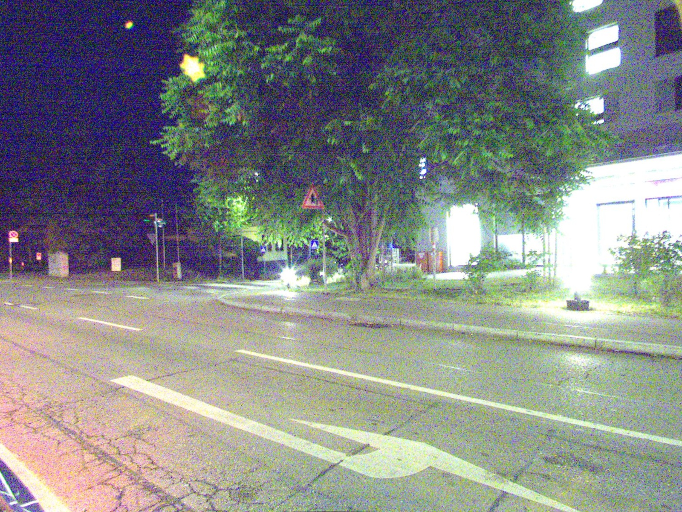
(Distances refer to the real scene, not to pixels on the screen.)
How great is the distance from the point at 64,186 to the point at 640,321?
108ft

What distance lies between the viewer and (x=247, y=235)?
42788 mm

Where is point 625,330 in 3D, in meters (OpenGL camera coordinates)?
(4.44, -1.12, -6.73)

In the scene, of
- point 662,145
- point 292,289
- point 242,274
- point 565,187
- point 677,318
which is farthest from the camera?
point 242,274

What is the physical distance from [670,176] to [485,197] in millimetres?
9203

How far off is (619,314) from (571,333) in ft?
6.44

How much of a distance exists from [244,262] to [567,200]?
31.4 metres

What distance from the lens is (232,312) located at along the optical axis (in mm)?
10821

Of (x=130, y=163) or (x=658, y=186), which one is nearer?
(x=658, y=186)

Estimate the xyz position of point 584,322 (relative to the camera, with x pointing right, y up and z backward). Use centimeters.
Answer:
(417, -111, -740)

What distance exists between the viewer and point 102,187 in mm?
28949

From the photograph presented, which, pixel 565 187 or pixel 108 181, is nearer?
pixel 565 187

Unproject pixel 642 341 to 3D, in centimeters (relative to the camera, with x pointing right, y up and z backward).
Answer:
(426, -118, -611)

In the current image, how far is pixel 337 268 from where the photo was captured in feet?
72.0

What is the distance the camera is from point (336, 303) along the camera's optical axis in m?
10.6

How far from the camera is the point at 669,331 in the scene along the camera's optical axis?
6.61m

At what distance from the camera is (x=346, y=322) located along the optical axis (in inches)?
350

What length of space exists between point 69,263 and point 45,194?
5.74 m

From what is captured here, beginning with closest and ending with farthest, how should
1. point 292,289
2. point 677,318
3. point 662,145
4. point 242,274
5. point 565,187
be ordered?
point 677,318, point 565,187, point 292,289, point 662,145, point 242,274

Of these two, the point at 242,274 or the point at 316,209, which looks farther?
the point at 242,274

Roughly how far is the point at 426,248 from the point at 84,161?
2342cm

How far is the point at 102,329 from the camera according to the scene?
8361mm

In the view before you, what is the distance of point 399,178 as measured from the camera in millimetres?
10325
